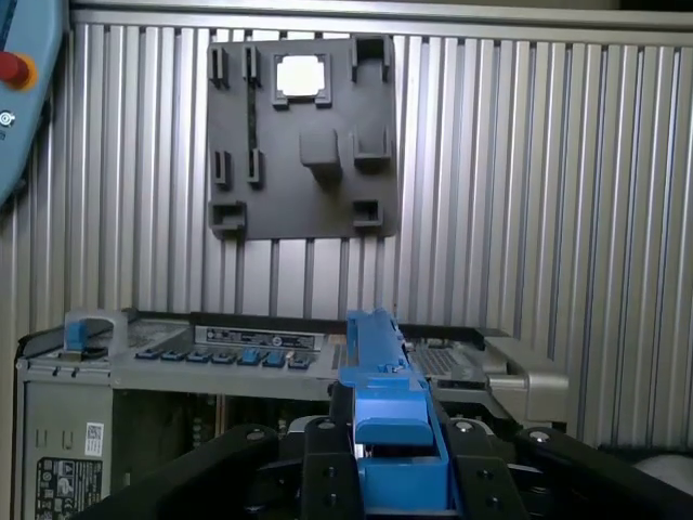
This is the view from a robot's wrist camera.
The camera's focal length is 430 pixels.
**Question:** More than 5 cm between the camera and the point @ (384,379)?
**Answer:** yes

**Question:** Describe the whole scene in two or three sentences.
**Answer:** A black gripper with a blue part between its jaws reaches in from the bottom over a ribbed metal surface. Behind it is an open grey metal chassis with a row of ports or slots and printed labels, and beyond that lies a dark grey fixture plate holding a square chip-like piece. Part of a light blue device with a red button shows at the upper left.

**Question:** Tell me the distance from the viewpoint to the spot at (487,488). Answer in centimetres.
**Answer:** 7.9

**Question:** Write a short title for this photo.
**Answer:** Gripper above a ribbed metal workbench

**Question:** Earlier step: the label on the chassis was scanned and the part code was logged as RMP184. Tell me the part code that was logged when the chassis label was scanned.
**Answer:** The logged part code was RMP184.

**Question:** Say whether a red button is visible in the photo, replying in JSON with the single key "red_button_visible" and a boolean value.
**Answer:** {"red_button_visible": true}

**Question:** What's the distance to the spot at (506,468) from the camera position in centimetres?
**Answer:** 8.5

